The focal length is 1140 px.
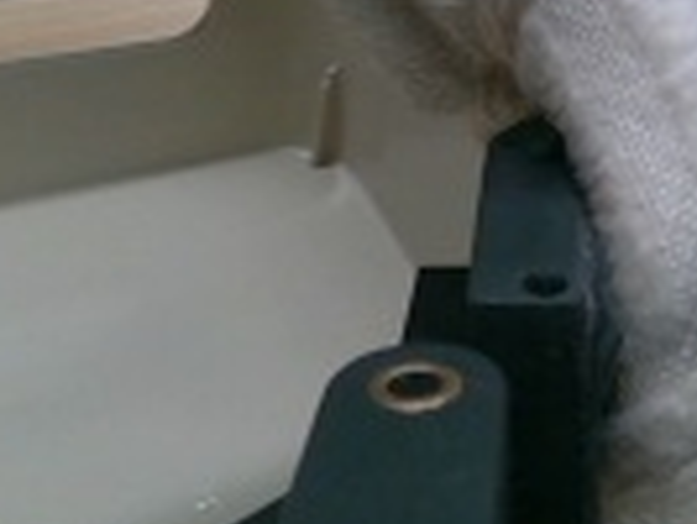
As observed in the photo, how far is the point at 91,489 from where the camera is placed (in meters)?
0.310

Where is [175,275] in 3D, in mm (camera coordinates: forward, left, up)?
(360, 50, -3)

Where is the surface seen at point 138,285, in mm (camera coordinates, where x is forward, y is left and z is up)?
(357, 60, -6)

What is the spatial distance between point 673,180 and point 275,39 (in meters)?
0.292

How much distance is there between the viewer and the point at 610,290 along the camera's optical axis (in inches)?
3.55

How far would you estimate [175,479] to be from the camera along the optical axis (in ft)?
1.030

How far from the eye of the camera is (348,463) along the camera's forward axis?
2.55 inches

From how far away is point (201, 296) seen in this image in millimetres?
356

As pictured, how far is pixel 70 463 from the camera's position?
0.315 m

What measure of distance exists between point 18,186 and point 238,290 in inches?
2.96

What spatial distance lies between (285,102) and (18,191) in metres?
0.086

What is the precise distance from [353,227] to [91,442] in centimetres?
10.8

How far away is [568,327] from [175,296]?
287 mm

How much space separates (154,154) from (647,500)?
310 mm

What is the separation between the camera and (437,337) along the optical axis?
8.4cm

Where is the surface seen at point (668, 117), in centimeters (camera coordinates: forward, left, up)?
(8.8, -2.6, 1.1)

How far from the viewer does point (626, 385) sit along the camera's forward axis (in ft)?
0.300

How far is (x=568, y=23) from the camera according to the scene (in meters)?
0.089
